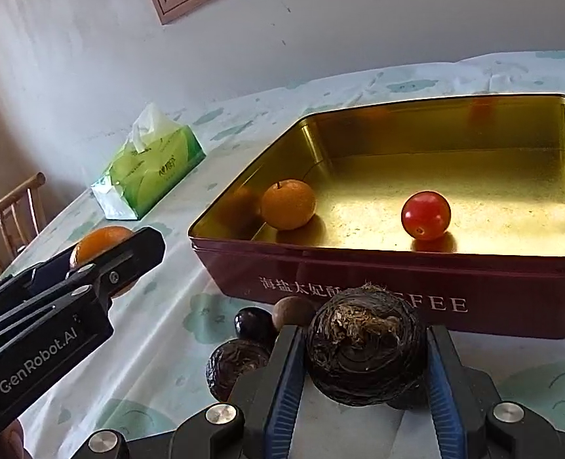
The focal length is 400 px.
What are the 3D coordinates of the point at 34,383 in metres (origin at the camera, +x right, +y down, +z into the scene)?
(-0.078, 0.045, 0.100)

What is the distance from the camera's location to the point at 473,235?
0.740 ft

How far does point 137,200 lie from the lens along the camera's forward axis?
457 mm

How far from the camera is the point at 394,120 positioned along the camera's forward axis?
32.0 cm

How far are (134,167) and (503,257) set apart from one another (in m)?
0.43

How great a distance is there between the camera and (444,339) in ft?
0.33

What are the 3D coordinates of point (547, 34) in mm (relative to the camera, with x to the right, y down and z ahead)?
(404, -320, 484)

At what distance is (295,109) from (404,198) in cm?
31.4

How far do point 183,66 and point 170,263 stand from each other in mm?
789

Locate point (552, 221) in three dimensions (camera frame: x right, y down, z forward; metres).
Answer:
(0.161, -0.005, 0.204)

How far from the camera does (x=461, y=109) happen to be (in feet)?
0.92

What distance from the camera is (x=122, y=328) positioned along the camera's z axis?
0.30m

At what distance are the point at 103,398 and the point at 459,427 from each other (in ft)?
0.81

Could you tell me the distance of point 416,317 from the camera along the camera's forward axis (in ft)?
0.36

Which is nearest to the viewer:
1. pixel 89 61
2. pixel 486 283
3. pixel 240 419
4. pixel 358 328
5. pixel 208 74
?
pixel 240 419

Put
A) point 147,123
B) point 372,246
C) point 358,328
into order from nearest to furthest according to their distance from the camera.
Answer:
point 358,328 < point 372,246 < point 147,123

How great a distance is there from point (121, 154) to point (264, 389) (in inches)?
18.22

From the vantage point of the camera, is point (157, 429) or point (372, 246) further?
point (372, 246)

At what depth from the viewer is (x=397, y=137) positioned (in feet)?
1.08

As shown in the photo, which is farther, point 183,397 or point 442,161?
point 442,161

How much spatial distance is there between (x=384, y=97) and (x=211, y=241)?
0.33 m

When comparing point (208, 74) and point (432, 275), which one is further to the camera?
point (208, 74)

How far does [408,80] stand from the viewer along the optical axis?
1.608 feet
